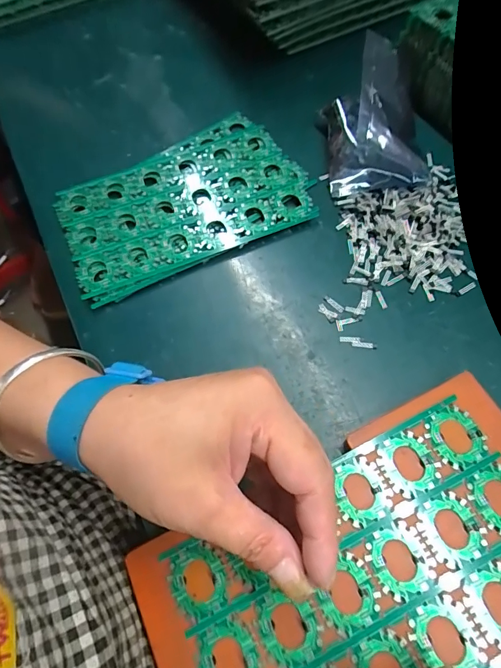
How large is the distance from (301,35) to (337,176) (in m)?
0.206

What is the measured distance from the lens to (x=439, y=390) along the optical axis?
0.259 m

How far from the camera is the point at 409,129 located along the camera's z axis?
14.12 inches

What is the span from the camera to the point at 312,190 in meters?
0.360

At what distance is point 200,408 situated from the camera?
165 mm

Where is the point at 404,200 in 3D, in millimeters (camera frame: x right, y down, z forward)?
(130, -112, 341)

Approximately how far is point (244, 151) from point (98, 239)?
0.513ft

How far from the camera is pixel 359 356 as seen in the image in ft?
0.955

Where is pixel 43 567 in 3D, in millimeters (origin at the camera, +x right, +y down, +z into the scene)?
(-99, 112, 195)

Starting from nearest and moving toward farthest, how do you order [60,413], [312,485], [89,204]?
[312,485] < [60,413] < [89,204]

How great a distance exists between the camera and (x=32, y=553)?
0.193 meters

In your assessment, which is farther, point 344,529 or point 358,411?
point 358,411

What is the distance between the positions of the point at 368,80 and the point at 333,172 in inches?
2.93

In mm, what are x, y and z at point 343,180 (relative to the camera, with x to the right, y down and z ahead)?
(82, -135, 357)

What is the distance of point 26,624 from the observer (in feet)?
0.540

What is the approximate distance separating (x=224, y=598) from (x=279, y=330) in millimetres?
172

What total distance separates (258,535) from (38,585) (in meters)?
0.109

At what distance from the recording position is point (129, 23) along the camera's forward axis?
1.767ft

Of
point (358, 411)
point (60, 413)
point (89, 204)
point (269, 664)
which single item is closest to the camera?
point (60, 413)

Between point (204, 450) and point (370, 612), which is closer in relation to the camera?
point (204, 450)

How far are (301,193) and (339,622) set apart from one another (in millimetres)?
307

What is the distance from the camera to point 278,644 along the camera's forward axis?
8.18 inches

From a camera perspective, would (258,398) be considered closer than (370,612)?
Yes
